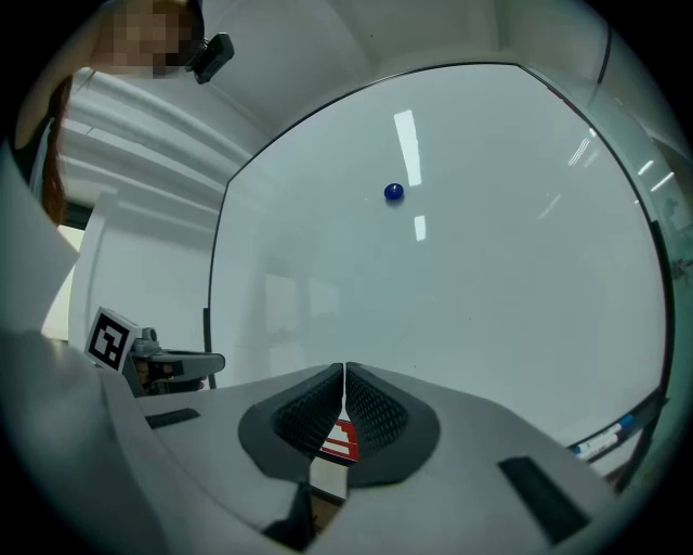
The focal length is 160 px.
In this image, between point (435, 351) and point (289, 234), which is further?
point (289, 234)

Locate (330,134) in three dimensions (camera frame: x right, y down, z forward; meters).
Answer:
(-0.035, -0.364, 0.318)

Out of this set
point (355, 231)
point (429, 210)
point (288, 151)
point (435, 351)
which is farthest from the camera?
point (288, 151)

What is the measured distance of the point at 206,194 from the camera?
938mm

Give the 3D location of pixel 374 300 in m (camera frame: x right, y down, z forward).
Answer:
(0.040, 0.023, 0.222)

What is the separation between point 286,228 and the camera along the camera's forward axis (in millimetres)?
329

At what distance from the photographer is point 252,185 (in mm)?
454

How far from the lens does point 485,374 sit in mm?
144

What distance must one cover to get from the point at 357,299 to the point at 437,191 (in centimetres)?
19.4

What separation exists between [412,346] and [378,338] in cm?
4.5

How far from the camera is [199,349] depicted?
0.820 metres

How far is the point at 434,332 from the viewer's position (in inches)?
7.12

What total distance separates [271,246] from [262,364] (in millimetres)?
262

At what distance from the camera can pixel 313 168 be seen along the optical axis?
322mm

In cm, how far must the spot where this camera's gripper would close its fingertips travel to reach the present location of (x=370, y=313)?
12.3

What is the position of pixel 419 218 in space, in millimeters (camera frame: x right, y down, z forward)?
(102, -90, 205)

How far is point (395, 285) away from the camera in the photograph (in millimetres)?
211

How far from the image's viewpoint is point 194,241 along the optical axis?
0.901 meters

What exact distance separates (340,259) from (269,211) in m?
0.262

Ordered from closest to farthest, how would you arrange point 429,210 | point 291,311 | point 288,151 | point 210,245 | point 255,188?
point 429,210 < point 291,311 < point 288,151 < point 255,188 < point 210,245

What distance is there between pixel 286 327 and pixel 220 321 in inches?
12.42

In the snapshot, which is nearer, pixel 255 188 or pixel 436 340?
pixel 436 340

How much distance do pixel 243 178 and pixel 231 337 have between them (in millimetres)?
584

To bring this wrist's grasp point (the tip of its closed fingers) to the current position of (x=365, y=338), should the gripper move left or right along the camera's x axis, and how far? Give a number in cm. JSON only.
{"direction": "right", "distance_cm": 3.5}

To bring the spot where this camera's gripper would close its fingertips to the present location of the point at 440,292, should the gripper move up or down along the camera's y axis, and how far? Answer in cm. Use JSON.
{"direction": "up", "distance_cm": 4.3}

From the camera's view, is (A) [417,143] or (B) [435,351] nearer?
(B) [435,351]

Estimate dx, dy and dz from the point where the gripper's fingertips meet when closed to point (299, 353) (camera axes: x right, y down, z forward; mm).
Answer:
(-73, 70, 164)
